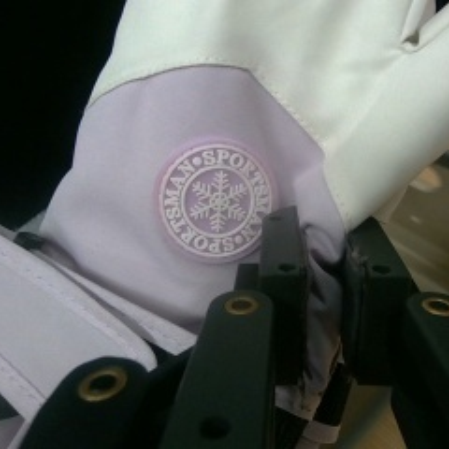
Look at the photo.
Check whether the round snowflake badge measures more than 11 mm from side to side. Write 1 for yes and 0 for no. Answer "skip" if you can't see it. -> 1
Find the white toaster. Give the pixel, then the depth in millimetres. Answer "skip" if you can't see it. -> skip
